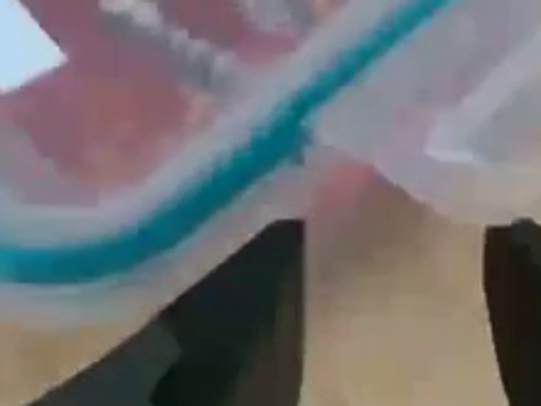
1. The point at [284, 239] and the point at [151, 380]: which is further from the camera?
The farther one is the point at [284, 239].
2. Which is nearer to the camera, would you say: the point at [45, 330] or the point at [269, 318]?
The point at [269, 318], it seems.
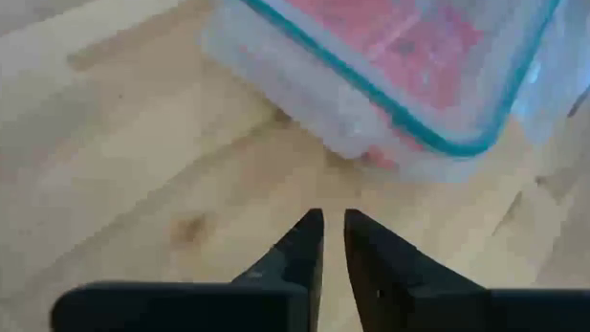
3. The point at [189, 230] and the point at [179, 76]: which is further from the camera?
The farther one is the point at [179, 76].
